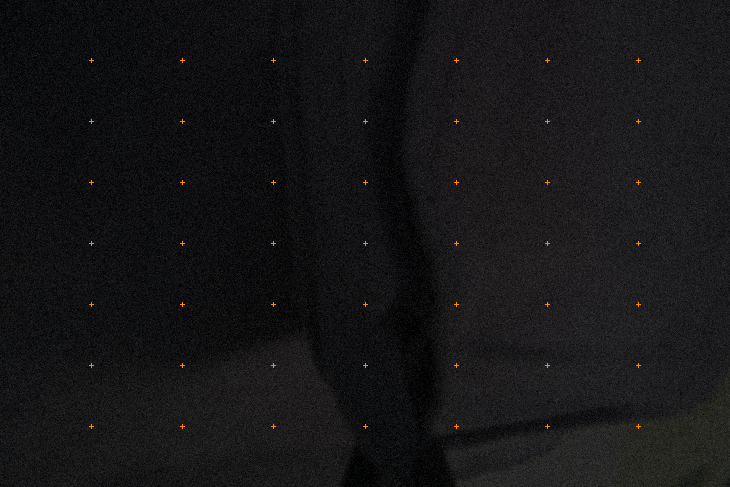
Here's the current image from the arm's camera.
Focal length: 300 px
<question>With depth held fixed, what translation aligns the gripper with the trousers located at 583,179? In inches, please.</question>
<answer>2.7 to the right, 2.2 up</answer>
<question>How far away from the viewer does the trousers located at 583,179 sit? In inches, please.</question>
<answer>4.4</answer>
